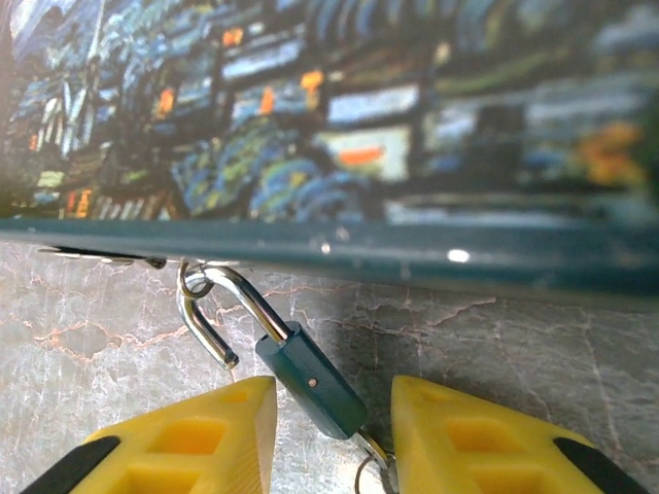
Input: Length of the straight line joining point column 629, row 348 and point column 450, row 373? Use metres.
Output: 0.035 m
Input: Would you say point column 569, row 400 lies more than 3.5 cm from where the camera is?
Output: yes
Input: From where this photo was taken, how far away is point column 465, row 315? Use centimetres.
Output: 9.3 cm
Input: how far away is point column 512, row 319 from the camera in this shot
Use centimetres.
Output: 8.7 cm
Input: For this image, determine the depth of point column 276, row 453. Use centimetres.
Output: 11.7 cm
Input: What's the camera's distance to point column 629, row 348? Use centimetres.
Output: 7.4 cm
